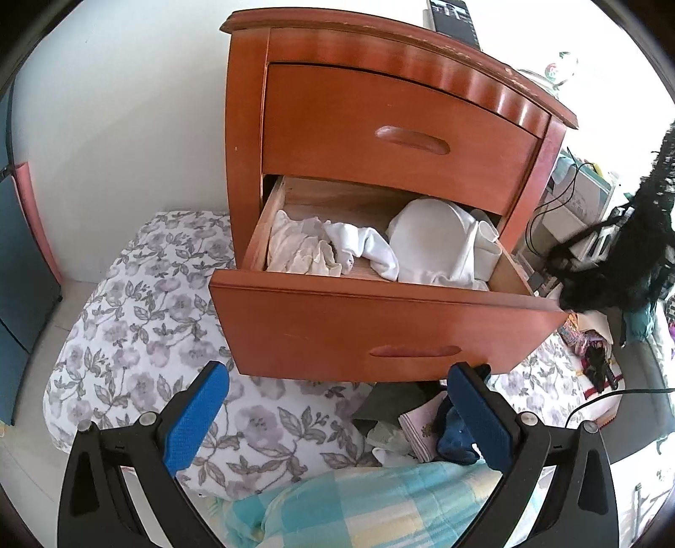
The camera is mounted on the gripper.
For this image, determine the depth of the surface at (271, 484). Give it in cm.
28.1 cm
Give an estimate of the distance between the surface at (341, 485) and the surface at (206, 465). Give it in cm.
21.4 cm
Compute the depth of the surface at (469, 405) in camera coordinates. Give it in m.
0.086 m
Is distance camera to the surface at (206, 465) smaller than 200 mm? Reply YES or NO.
NO
